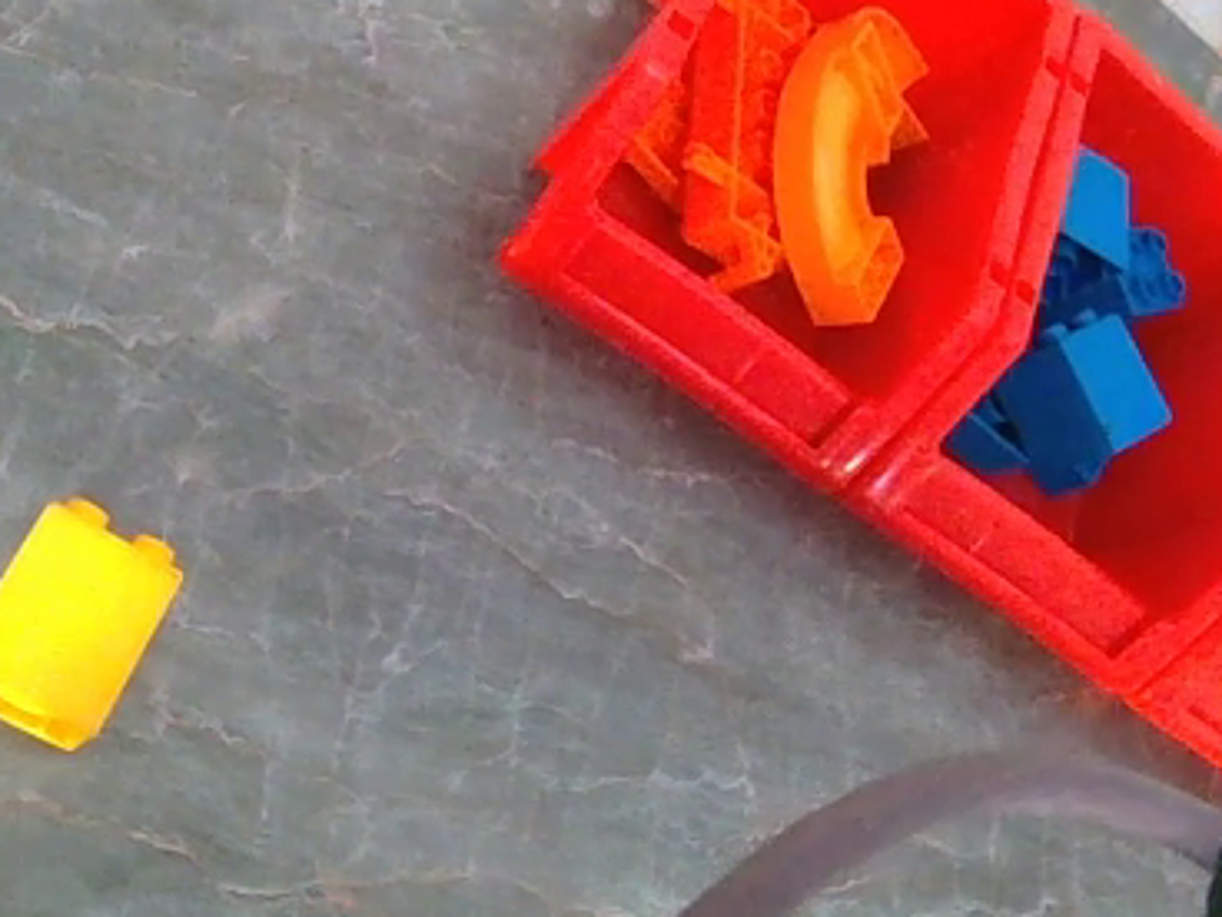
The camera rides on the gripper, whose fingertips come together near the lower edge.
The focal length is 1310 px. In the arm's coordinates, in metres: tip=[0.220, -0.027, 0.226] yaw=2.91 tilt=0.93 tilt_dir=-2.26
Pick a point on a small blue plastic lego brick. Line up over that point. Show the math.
Small blue plastic lego brick: at (1080, 397)
Going straight down, the gripper lands at: (49, 907)
Error right in the picture ≈ 0.274 m
Error up in the picture ≈ 0.143 m
Picture right, in the arm's axes = (cos(yaw), sin(yaw)) = (cos(2.91), sin(2.91)) = (-0.973, 0.230)
Picture up, in the arm's axes = (-sin(yaw), cos(yaw)) = (-0.230, -0.973)
Move = error right × picture right + error up × picture up = 0.274 × (-0.973, 0.230) + 0.143 × (-0.230, -0.973) = (-0.299, -0.076) m
Goal = tip + move = (0.220, -0.027) + (-0.299, -0.076) = (-0.079, -0.103) m
Distance to move = √((-0.299)² + (-0.076)²) = 0.309 m
Lined up before moving (within 0.02 m)? 0.309 ≥ 0.02, so no
